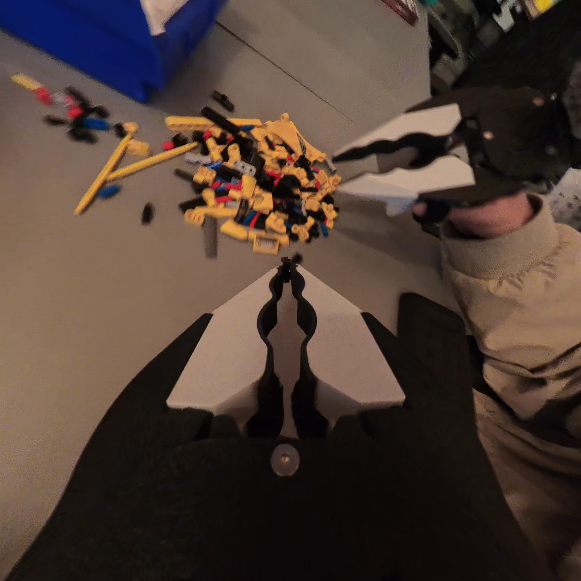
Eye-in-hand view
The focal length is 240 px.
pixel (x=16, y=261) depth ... 15.5cm
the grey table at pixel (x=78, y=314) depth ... 16.0cm
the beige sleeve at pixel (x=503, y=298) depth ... 26.8cm
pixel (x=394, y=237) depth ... 32.6cm
